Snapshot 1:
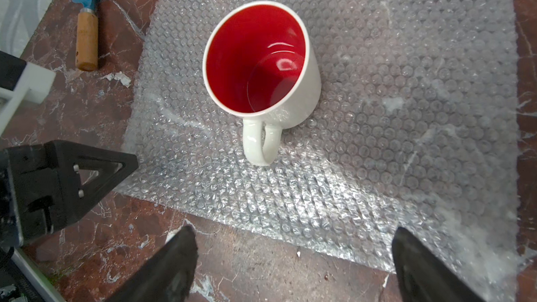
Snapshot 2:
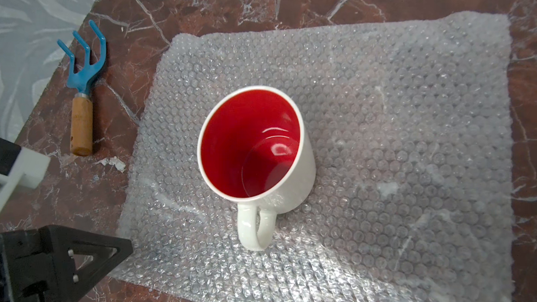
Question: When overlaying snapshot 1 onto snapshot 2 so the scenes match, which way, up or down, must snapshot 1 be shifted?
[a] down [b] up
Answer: a

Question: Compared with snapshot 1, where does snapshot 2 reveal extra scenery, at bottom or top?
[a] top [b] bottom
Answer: a

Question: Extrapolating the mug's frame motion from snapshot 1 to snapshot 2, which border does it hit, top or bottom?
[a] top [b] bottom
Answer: b

